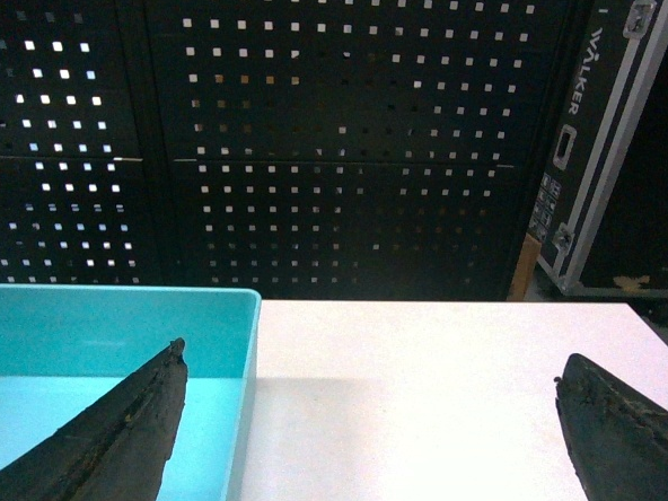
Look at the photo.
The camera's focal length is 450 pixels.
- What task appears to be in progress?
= No clear task; nothing is being grasped.
- How far apart are the point at (289, 463) and the spot located at (606, 137) in real space, point to point, in millimeters?
= 1408
- Can you tell how far the point at (339, 384) is from the camera, in millimeters?
= 455
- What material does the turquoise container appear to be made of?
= It appears to be made of plastic.
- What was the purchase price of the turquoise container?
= The price of the turquoise container cannot be determined from the photo.
- How do the point at (107, 195) and the spot located at (606, 137) compare, which is closer to the camera?
= point at (107, 195)
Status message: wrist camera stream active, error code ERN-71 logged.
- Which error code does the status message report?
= ERN-71
- How far do you reckon the point at (107, 195) is from the point at (339, 384), in millimeters?
= 536
